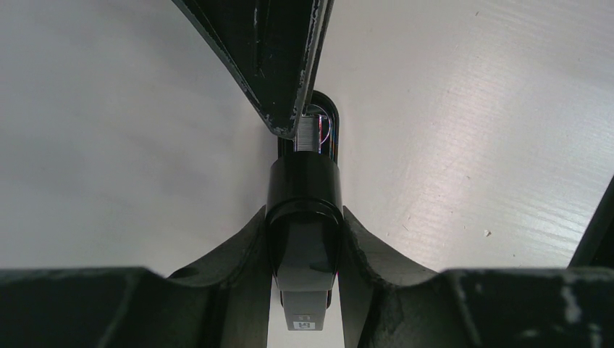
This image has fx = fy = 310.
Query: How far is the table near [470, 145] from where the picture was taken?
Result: The table near [470, 145] sits about 21.9 centimeters away.
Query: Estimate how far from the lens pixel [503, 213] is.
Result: Estimated at 22.9 centimeters.
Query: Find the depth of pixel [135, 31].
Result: It's roughly 20.2 centimeters from the lens.
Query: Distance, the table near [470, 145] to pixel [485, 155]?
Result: 1.3 centimeters
